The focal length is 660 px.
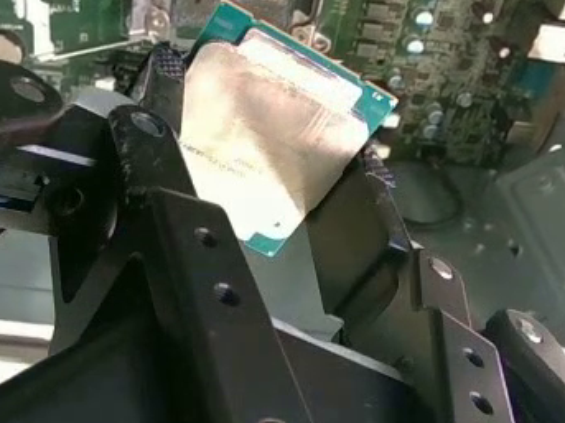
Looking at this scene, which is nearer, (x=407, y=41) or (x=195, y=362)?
(x=195, y=362)

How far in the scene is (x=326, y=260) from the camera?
14.3 cm

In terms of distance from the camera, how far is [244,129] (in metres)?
0.139

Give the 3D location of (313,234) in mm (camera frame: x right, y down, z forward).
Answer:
(7, 5, 151)

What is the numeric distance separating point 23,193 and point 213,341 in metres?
0.049

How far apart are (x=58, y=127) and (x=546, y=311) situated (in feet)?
0.759

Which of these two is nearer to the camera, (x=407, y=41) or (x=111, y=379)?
(x=111, y=379)

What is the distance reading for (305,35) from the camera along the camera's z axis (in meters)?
0.319

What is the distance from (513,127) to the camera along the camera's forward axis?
0.338 meters

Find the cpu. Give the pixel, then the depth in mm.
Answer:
(274, 140), 142 mm

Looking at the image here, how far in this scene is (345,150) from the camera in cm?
14.5

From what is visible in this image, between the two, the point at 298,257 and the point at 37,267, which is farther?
the point at 298,257

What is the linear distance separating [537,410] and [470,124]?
10.93 inches

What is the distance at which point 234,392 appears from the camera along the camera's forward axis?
0.066 meters

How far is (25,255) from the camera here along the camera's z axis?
0.868 ft

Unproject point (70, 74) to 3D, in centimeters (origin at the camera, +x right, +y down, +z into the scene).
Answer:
(-11.1, -7.1, 32.9)

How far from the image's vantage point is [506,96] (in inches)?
13.86

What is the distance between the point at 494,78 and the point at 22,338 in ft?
0.855
